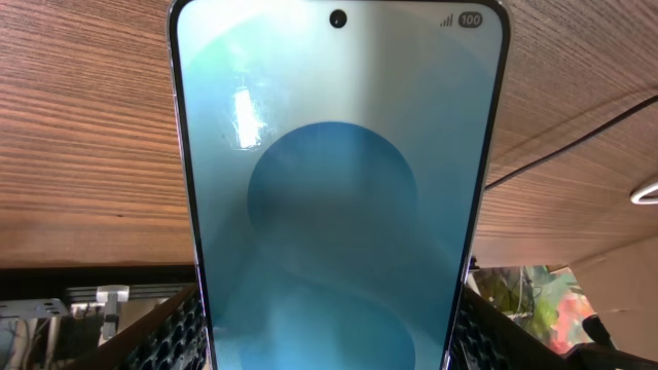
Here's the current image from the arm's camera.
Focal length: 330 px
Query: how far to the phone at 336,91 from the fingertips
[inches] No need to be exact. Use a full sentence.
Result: From the end effector fingertips to the phone at 336,91 it is 2in.
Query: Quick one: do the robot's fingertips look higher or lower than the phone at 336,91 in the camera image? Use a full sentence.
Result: In the camera image, the robot's fingertips appear lower than the phone at 336,91.
